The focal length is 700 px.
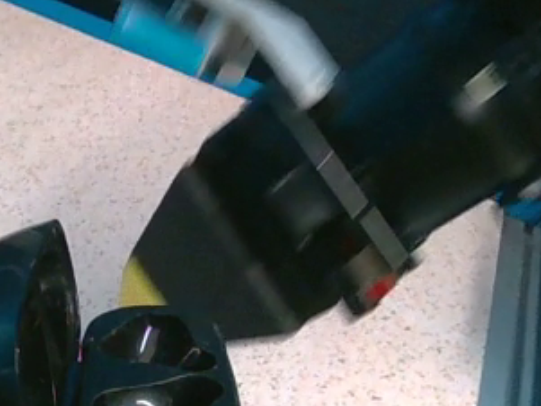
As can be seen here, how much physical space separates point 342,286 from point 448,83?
6.1cm

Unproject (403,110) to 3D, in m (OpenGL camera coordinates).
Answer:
(0.035, 0.025, -0.201)

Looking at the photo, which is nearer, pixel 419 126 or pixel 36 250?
pixel 36 250

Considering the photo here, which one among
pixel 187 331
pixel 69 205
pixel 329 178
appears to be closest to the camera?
pixel 187 331

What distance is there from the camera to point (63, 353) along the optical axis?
84 millimetres

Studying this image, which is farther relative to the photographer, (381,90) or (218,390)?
(381,90)

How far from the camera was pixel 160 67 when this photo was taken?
713 millimetres

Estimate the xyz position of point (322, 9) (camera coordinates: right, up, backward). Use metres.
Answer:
(0.048, 0.188, -0.713)

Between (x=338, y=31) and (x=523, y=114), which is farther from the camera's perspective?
(x=338, y=31)

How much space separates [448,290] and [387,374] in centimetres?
11.8

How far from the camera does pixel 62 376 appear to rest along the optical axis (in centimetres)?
8.0

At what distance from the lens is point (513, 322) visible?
549 millimetres

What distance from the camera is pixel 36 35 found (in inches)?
27.30

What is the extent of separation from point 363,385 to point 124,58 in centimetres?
42.7

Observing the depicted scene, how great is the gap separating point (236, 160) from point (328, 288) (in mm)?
46

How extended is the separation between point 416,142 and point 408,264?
34 mm

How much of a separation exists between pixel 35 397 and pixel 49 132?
518 millimetres

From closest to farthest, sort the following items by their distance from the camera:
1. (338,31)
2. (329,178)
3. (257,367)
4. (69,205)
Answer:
1. (329,178)
2. (257,367)
3. (69,205)
4. (338,31)

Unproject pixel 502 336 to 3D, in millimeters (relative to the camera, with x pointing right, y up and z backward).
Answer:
(163, -97, -529)

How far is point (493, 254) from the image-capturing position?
601 millimetres

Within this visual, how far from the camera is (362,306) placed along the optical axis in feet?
0.644

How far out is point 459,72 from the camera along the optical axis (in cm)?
19.6

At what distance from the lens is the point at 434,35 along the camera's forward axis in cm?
20.3
